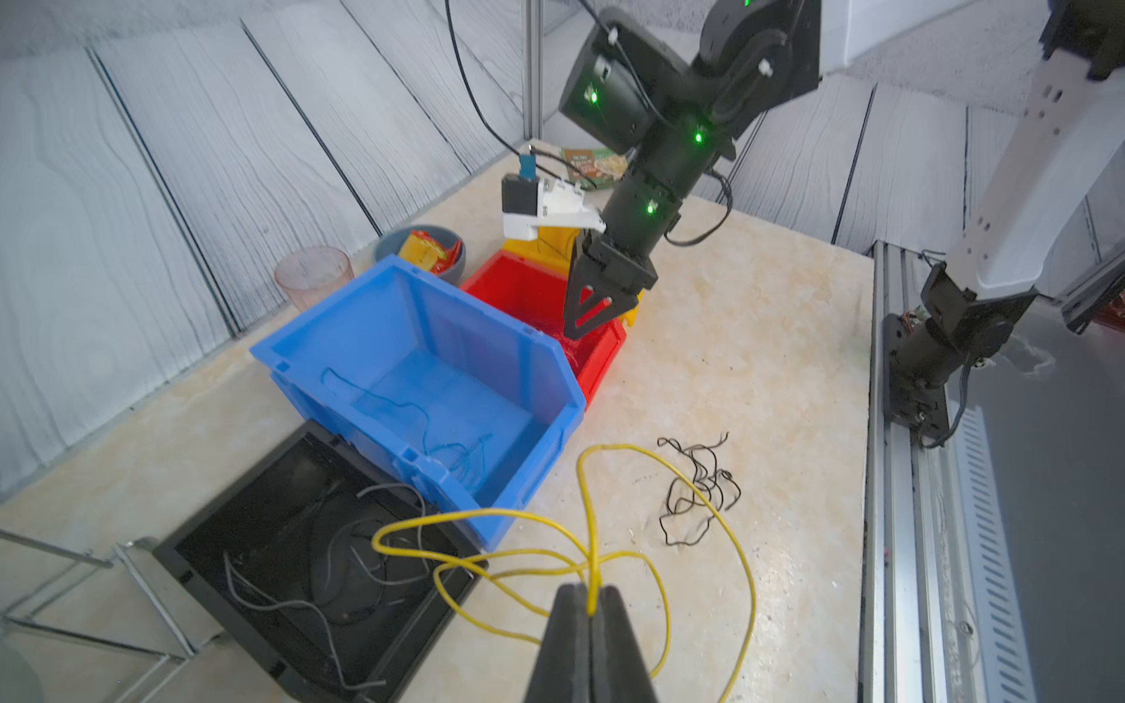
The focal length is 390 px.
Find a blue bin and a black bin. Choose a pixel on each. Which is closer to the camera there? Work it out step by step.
Blue bin: pixel (428, 376), depth ≈ 43.9 cm
Black bin: pixel (283, 523), depth ≈ 33.0 cm
Comparison: 33.0 < 43.9
Answer: black bin
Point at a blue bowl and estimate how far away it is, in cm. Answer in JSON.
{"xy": [392, 240], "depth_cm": 52.2}
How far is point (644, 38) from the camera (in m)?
0.247
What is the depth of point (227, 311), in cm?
44.4
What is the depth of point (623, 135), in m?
0.283
